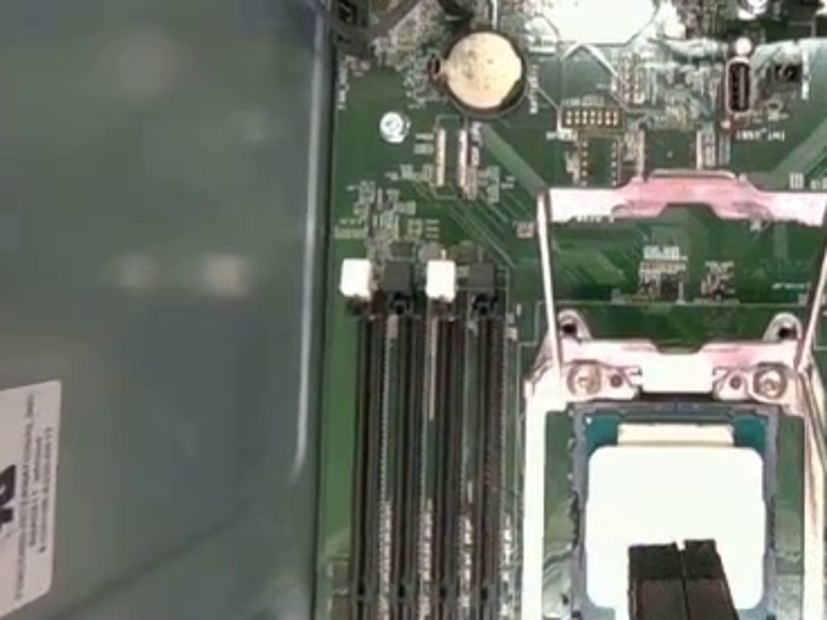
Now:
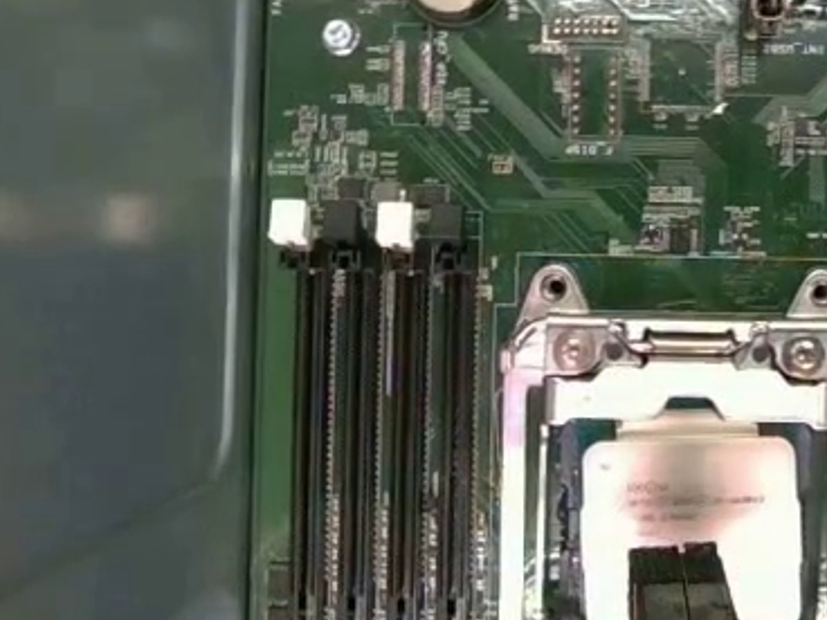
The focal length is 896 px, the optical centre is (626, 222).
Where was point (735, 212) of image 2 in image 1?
[714, 267]
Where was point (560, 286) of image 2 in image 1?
[572, 328]
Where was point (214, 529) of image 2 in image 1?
[291, 528]
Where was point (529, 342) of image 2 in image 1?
[547, 374]
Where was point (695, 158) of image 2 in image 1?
[682, 224]
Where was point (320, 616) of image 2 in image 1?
[374, 602]
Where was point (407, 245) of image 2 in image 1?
[450, 296]
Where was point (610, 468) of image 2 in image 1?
[611, 476]
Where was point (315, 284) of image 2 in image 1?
[373, 328]
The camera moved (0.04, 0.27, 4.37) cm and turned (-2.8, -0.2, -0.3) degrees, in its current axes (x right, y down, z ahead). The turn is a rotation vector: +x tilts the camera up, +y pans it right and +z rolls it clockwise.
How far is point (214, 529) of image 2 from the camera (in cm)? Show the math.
Same point in image 1: (291, 528)
Lens distortion: small
Corrected for the turn = (291, 528) rotated by (2.8, 0.2, 0.3) degrees = (298, 478)
Disparity in x = 298 - 214 = 84 px
Pixels from centre = 298 - 626 = -328 px
Depth = (focal length * move right - pixels from centre * move ahead) / disparity = (896 * 0.04 - (-328) * 4.37) / 84 = (35.84 - (-1433.36)) / 84 = 1469.2 / 84 = 17.5 cm
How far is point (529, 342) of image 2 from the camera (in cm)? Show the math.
Same point in image 1: (547, 374)
Lens distortion: small
Corrected for the turn = (547, 374) rotated by (2.8, 0.2, 0.3) degrees = (550, 329)
Disparity in x = 550 - 529 = 21 px
Pixels from centre = 550 - 626 = -76 px
Depth = (focal length * move right - pixels from centre * move ahead) / disparity = (896 * 0.04 - (-76) * 4.37) / 21 = (35.84 - (-332.12)) / 21 = 367.96 / 21 = 17.5 cm
